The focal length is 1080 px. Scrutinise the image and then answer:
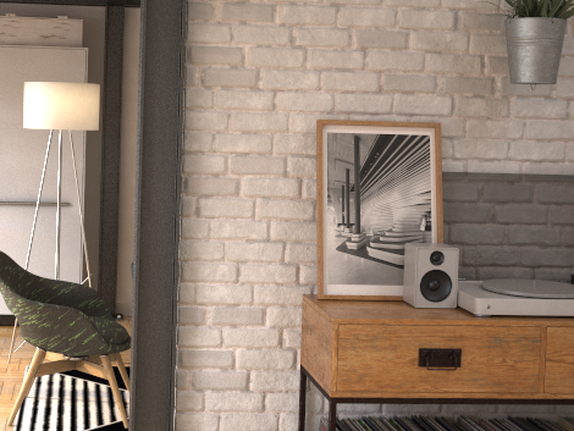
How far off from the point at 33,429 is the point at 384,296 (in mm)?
2400

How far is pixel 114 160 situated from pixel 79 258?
0.87m

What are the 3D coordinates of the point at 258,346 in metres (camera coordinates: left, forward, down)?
(0.10, 3.62, 0.43)

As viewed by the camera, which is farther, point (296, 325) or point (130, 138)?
point (130, 138)

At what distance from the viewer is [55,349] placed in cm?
525

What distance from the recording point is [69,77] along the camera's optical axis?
7464 mm

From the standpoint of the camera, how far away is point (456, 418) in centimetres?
378

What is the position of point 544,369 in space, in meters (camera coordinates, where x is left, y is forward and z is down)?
(-0.75, 3.32, 0.45)

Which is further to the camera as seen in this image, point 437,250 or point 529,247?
point 529,247

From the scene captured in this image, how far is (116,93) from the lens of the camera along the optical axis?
316 inches

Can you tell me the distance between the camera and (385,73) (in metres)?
3.62

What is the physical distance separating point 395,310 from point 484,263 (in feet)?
1.61

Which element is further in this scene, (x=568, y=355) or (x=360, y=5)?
(x=360, y=5)

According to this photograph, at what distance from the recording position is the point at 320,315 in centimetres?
335

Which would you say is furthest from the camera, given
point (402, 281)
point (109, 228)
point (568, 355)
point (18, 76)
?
point (109, 228)

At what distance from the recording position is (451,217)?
369 centimetres

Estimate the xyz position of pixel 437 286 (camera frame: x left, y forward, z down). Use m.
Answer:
(-0.46, 3.44, 0.22)

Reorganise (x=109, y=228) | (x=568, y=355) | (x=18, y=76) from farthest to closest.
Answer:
(x=109, y=228)
(x=18, y=76)
(x=568, y=355)

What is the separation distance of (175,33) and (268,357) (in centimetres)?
111

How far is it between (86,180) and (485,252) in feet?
16.2

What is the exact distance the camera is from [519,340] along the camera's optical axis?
3.30 meters

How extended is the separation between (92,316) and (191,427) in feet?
7.24

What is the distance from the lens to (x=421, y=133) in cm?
362
